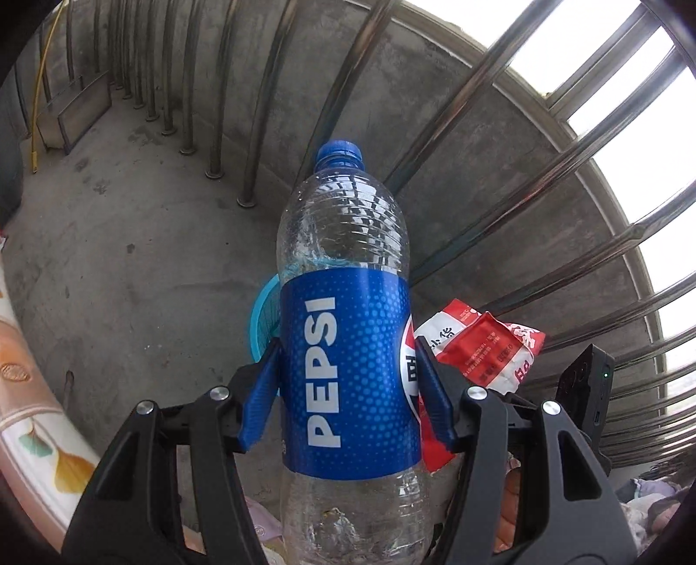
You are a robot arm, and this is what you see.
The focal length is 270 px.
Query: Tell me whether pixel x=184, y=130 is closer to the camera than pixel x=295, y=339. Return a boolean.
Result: false
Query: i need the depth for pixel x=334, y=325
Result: roughly 0.092 m
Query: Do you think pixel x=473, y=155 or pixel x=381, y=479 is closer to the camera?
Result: pixel x=381, y=479
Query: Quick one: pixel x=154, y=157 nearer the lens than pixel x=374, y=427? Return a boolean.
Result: false
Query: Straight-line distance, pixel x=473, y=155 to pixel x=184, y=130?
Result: roughly 0.769 m
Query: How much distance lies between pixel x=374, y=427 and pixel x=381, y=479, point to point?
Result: roughly 0.020 m
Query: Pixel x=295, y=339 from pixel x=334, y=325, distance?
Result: roughly 0.017 m
